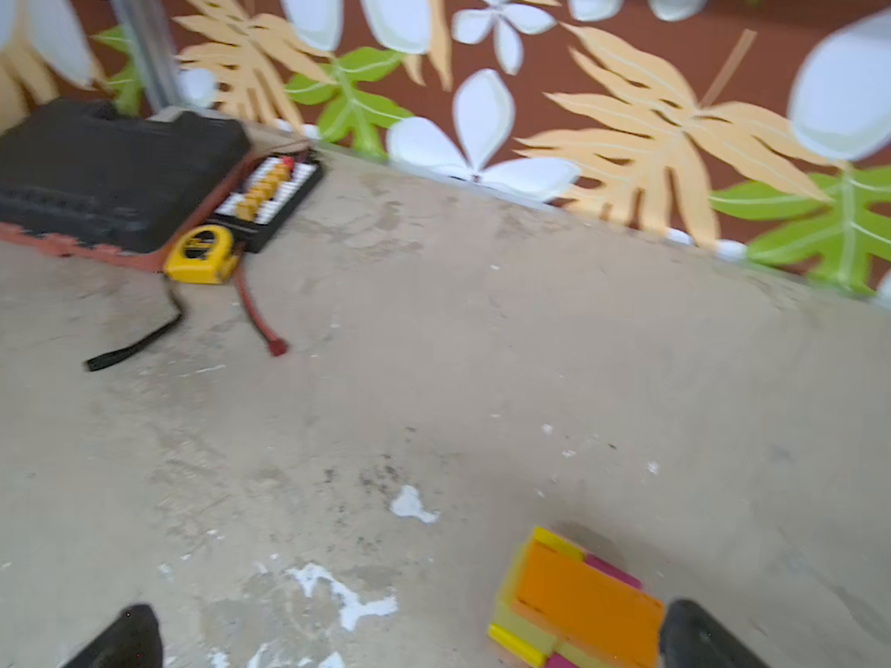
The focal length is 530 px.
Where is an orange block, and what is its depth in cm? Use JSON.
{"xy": [568, 598], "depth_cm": 22.6}
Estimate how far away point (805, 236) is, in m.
0.469
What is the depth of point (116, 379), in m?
0.430
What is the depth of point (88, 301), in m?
0.489
